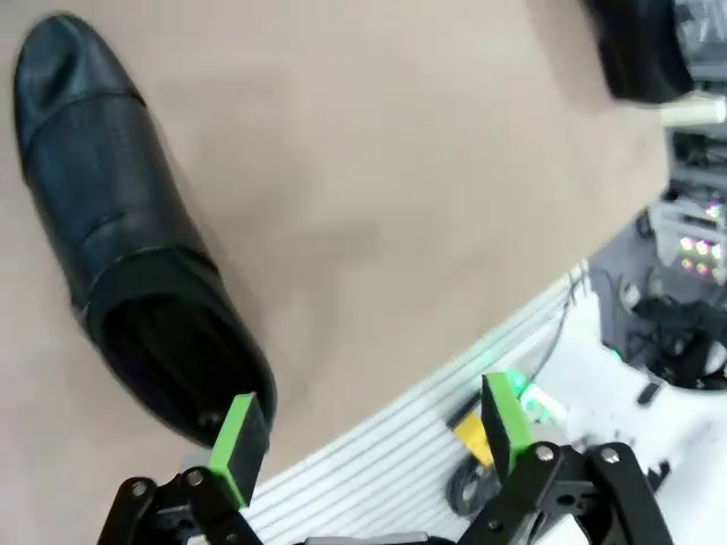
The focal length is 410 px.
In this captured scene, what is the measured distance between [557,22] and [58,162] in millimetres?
415

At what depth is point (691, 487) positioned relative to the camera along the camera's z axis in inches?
12.39

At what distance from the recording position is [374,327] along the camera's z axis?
0.320 metres

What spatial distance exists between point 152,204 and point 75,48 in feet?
0.359

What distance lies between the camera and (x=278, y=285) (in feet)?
0.915

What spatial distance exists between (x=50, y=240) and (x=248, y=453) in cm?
15.0

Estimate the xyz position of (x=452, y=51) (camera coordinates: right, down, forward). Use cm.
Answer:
(6.9, -17.5, 28.1)

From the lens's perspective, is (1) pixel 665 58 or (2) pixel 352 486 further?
(2) pixel 352 486

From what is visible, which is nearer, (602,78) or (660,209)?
(602,78)

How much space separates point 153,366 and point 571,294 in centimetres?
62.6

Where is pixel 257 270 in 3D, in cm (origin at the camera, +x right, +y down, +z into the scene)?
(-7.1, -0.5, 27.0)

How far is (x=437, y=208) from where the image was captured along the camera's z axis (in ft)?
1.032

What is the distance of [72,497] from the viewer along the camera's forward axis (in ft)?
0.811

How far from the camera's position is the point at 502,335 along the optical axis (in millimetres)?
574

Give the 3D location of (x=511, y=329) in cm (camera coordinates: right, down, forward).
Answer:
(21.9, 7.5, 57.8)

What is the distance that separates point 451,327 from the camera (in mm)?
354

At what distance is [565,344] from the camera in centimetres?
59.6

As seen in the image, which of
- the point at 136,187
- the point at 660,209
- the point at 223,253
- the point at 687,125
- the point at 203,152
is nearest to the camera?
the point at 136,187

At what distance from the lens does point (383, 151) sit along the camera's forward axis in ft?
0.928

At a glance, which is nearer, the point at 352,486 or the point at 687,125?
the point at 352,486

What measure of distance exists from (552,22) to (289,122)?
275mm

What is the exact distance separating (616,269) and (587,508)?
7.258ft

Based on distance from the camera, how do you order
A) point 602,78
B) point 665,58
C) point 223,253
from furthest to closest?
point 602,78 → point 665,58 → point 223,253
